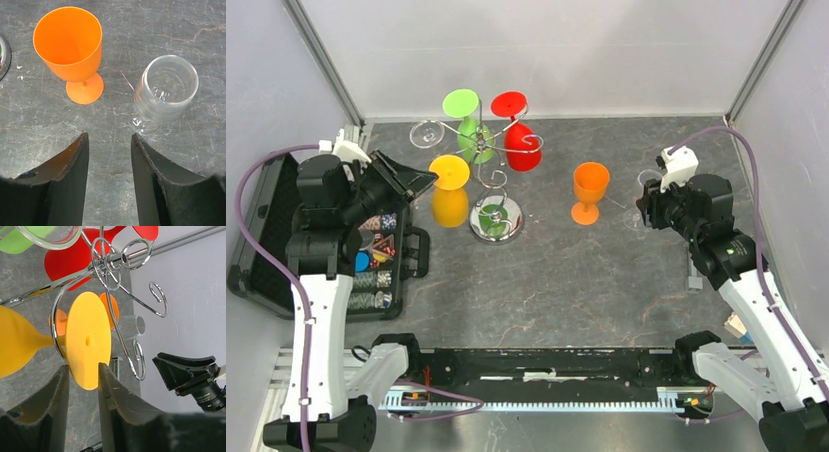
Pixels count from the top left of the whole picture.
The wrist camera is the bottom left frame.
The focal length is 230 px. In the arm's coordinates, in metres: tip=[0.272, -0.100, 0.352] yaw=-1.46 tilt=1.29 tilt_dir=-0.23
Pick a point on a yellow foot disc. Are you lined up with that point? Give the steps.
Yellow foot disc: at (88, 339)
Going straight down, the gripper lands at: (4, 373)
Offset right in the picture: about 0.021 m
Offset up in the picture: about 0.024 m
Picture right, in the arm's axes = (cos(yaw), sin(yaw)) = (cos(-1.46), sin(-1.46)) = (0.111, -0.994)
Picture up, in the arm's axes = (-sin(yaw), cos(yaw)) = (0.994, 0.111)
Move = offset right * picture right + offset up * picture up = 0.021 * (0.111, -0.994) + 0.024 * (0.994, 0.111) = (0.026, -0.018) m
New position = tip + move = (0.272, -0.100) + (0.026, -0.018) = (0.298, -0.118) m
Length of the move = sqrt(0.026^2 + (-0.018)^2) = 0.032 m
Lined up (within 0.02 m)? 0.032 >= 0.02, so no
